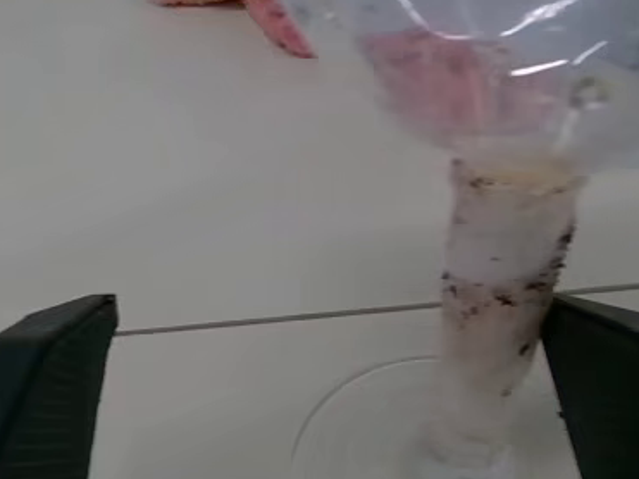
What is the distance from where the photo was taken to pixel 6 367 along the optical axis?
0.068m

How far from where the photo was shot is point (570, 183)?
84mm

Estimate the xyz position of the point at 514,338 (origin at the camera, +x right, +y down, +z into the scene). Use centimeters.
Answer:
(2.7, 1.4, 9.7)

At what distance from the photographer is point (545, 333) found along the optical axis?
3.99 inches

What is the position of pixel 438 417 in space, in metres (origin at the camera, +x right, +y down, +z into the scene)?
(0.022, 0.033, 0.127)

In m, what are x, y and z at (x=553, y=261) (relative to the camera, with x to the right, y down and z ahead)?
(0.030, 0.003, 0.091)

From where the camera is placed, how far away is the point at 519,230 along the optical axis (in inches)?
3.39

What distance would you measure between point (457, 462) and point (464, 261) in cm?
6.3

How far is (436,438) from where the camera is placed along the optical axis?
0.136m

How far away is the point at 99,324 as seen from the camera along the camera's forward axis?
91mm

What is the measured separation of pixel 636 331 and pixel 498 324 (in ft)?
0.064

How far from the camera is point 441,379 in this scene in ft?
0.368

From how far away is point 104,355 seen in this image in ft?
0.306

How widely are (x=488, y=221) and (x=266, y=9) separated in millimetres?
300

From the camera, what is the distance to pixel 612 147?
74 mm
